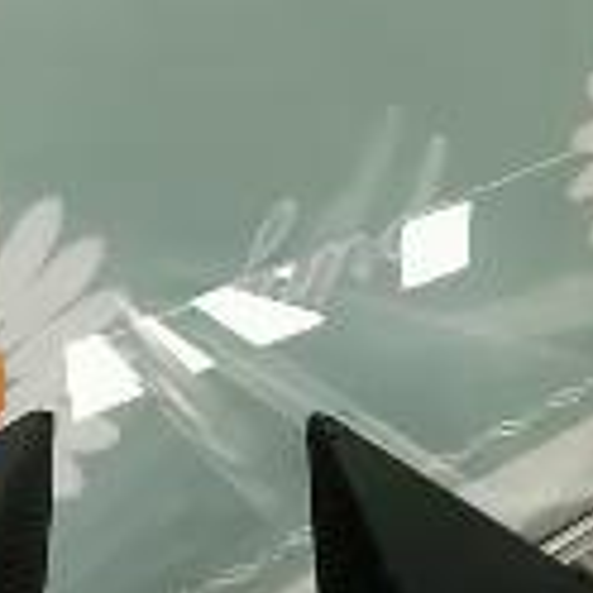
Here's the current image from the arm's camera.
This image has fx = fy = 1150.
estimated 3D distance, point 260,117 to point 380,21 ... 2.0 inches
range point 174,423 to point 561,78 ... 7.5 inches
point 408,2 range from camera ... 14.4 inches
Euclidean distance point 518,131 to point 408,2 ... 3.1 inches
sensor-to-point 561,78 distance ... 16.8 inches
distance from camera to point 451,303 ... 17.1 inches
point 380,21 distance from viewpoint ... 14.2 inches
